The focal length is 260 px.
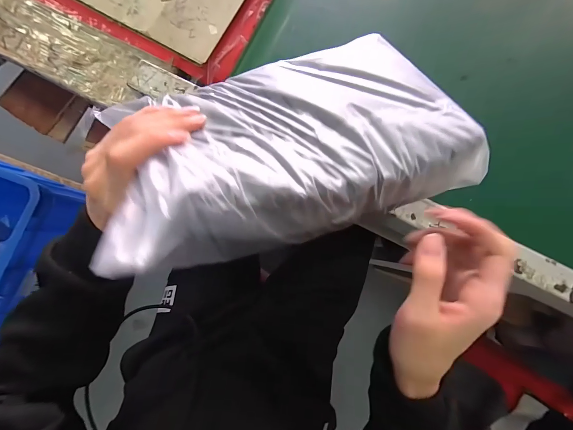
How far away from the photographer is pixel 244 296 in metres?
0.43

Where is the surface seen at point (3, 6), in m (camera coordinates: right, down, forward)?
(-0.417, -0.307, 0.385)

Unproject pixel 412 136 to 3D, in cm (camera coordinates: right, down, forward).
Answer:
(9.8, -6.1, 20.3)

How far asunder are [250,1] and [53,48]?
302 mm

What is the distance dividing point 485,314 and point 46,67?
0.59 metres

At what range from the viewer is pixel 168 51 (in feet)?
1.26

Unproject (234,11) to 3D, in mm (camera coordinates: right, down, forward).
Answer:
(-78, -306, 394)

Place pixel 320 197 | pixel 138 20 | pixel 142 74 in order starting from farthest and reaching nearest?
pixel 138 20
pixel 142 74
pixel 320 197

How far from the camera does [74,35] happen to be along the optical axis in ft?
1.27

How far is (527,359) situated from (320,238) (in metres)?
0.99

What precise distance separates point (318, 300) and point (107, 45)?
51.1 centimetres

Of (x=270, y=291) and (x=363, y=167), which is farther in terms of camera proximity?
(x=270, y=291)

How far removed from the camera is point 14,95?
0.56 metres

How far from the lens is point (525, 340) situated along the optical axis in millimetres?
884

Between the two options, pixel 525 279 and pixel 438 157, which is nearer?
pixel 438 157

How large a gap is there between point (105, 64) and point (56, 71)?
0.232ft

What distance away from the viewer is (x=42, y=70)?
381 mm

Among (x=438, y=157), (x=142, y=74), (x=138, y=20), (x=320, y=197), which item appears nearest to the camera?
(x=320, y=197)

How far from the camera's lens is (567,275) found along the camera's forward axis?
32.9 cm

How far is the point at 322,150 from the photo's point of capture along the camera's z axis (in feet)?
0.65

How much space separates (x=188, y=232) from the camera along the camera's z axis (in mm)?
158

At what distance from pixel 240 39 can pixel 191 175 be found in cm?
35.2

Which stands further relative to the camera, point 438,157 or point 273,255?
point 273,255
